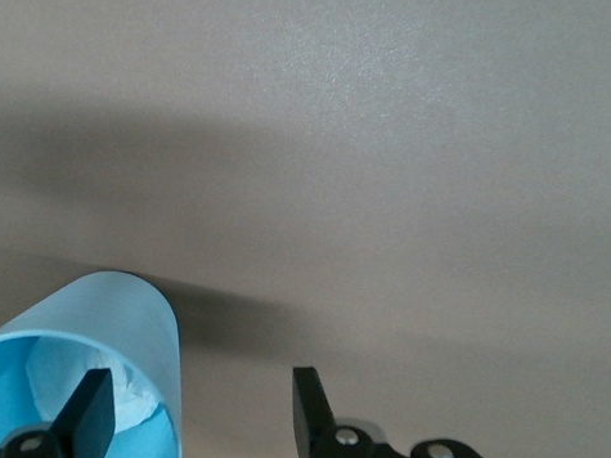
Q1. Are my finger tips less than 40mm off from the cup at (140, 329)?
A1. yes

